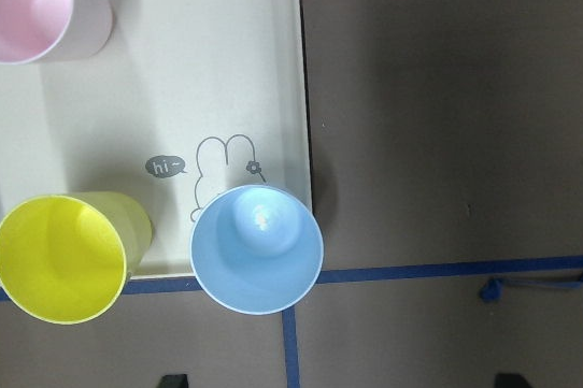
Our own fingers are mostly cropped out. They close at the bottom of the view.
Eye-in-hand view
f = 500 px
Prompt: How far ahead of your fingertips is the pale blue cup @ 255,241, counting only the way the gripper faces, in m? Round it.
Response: 0.21 metres

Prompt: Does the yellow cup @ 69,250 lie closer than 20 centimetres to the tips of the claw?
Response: nope

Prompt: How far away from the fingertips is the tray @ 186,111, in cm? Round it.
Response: 25 centimetres

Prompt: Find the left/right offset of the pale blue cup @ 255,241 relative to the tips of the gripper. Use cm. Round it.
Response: 5 centimetres left

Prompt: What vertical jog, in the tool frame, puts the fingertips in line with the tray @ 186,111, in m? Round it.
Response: 0.10 metres up

